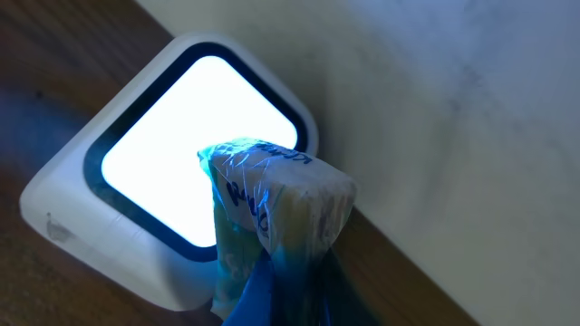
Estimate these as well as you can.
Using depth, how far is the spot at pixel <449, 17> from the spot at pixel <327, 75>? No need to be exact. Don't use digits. Seven centimetres
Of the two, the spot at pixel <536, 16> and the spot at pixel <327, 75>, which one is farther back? The spot at pixel <327, 75>
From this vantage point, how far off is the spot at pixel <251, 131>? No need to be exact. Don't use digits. Fourteen centimetres
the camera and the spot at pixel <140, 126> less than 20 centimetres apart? Yes
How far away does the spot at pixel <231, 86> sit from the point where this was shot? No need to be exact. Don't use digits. Fourteen centimetres
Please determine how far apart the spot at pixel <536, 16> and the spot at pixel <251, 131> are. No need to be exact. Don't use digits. Twelve centimetres
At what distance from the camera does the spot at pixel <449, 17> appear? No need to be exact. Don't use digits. Thirteen centimetres
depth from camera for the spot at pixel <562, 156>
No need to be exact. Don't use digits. Fifteen centimetres
